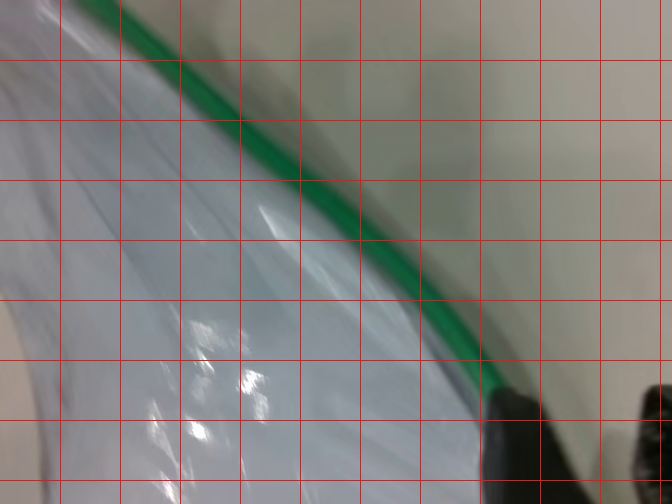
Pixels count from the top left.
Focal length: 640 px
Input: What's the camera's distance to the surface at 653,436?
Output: 12.0 cm
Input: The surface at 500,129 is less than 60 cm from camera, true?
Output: yes
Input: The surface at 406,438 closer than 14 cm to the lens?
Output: no
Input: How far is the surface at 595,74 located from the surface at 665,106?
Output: 2.7 cm
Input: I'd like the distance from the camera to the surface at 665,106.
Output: 21.3 cm
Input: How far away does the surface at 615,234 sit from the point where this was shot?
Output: 21.0 cm
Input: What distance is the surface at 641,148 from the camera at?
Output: 21.4 cm
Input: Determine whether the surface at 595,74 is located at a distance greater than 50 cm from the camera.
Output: no
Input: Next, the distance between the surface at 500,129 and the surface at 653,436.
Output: 14.5 cm
